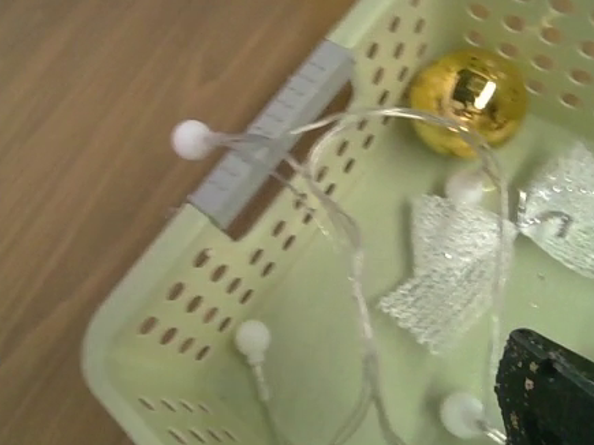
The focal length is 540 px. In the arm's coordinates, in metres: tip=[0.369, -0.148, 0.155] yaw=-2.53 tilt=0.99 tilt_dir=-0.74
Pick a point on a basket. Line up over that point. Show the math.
Basket: pixel (589, 33)
Spot straight below the gripper: (356, 426)
Gap right in the picture ≈ 0.107 m
Gap up in the picture ≈ 0.123 m
Picture right, in the arm's axes = (cos(yaw), sin(yaw)) = (cos(-2.53), sin(-2.53)) = (-0.819, -0.574)
Picture up, in the arm's axes = (-sin(yaw), cos(yaw)) = (0.574, -0.819)
Move = gap right × picture right + gap up × picture up = 0.107 × (-0.819, -0.574) + 0.123 × (0.574, -0.819) = (-0.017, -0.162) m
Goal = tip + move = (0.369, -0.148) + (-0.017, -0.162) = (0.352, -0.310) m
Length of the move = √((-0.017)² + (-0.162)²) = 0.163 m
Lined up before the move (within 0.02 m)? 0.163 ≥ 0.02, so no
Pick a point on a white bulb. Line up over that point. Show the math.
White bulb: pixel (191, 135)
Spot straight below the gripper: (356, 426)
Gap right in the picture ≈ -0.040 m
Gap up in the picture ≈ 0.098 m
Picture right, in the arm's axes = (cos(yaw), sin(yaw)) = (cos(-2.53), sin(-2.53)) = (-0.819, -0.574)
Picture up, in the arm's axes = (-sin(yaw), cos(yaw)) = (0.574, -0.819)
Move = gap right × picture right + gap up × picture up = -0.040 × (-0.819, -0.574) + 0.098 × (0.574, -0.819) = (0.089, -0.057) m
Goal = tip + move = (0.369, -0.148) + (0.089, -0.057) = (0.458, -0.205) m
Length of the move = √(0.089² + (-0.057)²) = 0.106 m
Lined up before the move (within 0.02 m)? 0.106 ≥ 0.02, so no
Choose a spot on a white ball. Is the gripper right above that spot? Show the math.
White ball: pixel (462, 411)
Spot straight below the gripper: (356, 426)
Gap right in the picture ≈ 0.041 m
Gap up in the picture ≈ 0.004 m
Picture right, in the arm's axes = (cos(yaw), sin(yaw)) = (cos(-2.53), sin(-2.53)) = (-0.819, -0.574)
Picture up, in the arm's axes = (-sin(yaw), cos(yaw)) = (0.574, -0.819)
Move = gap right × picture right + gap up × picture up = 0.041 × (-0.819, -0.574) + 0.004 × (0.574, -0.819) = (-0.031, -0.027) m
Goal = tip + move = (0.369, -0.148) + (-0.031, -0.027) = (0.338, -0.175) m
Length of the move = √((-0.031)² + (-0.027)²) = 0.041 m
Lined up (within 0.02 m)? 0.041 ≥ 0.02, so no
